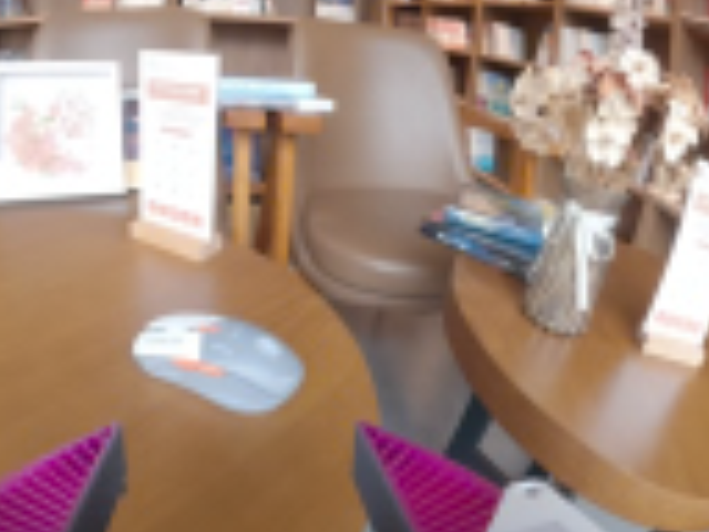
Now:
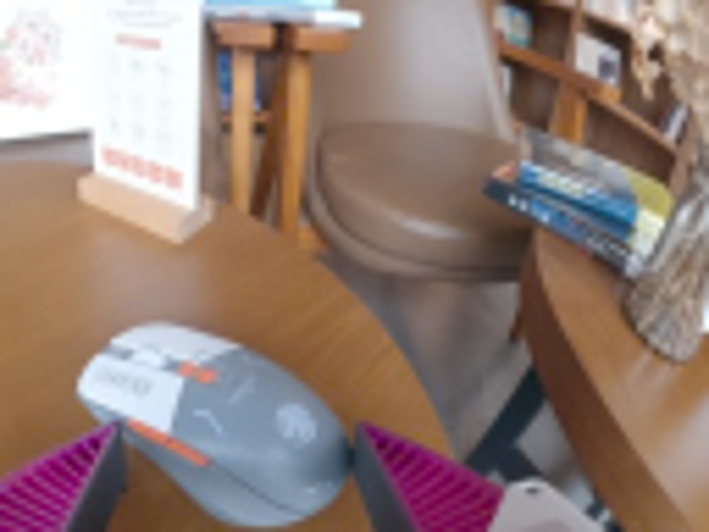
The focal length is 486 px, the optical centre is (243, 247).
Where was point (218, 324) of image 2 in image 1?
[226, 304]
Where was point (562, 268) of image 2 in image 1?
[475, 281]
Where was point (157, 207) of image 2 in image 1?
[184, 239]
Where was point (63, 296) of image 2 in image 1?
[128, 289]
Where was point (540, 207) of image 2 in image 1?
[459, 239]
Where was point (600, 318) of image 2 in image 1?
[498, 309]
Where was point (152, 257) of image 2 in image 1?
[183, 270]
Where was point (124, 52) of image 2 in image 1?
[165, 138]
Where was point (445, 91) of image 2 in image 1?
[414, 159]
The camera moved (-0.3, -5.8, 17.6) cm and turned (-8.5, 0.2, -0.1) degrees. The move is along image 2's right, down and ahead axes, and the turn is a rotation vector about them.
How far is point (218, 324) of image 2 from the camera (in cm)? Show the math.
In image 1: (226, 304)
Lens distortion: small
Corrected for the turn = (226, 304) rotated by (8.5, -0.2, 0.1) degrees = (224, 232)
Disparity in y = 232 − 324 = -92 px
Pixels from centre = 232 − 247 = -15 px
Depth = (focal length × move down − pixels from centre × move ahead) / disparity = (486 × (-5.8) − (-15) × 17.6) / (-92) = (-2818.8 − (-264)) / (-92) = -2554.8 / (-92) = 27.8 cm
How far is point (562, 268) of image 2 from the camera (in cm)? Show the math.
In image 1: (475, 281)
Lens distortion: too large to triangulate
Estimated depth ≈ 34.2 cm
